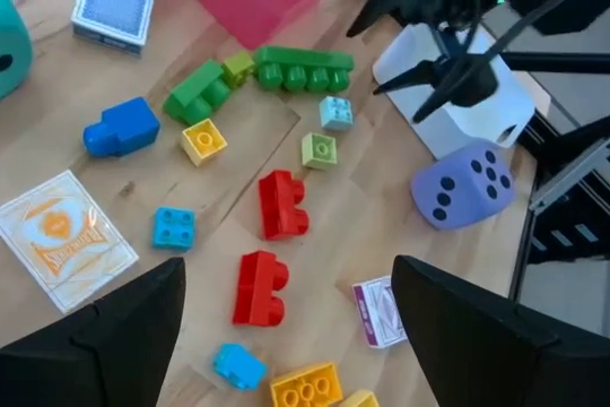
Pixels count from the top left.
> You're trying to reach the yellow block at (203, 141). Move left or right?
left
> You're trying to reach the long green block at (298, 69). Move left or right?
right
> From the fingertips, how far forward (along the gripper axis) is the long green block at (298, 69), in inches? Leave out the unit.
13.6
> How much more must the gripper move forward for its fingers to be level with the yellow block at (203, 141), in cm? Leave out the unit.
25.4
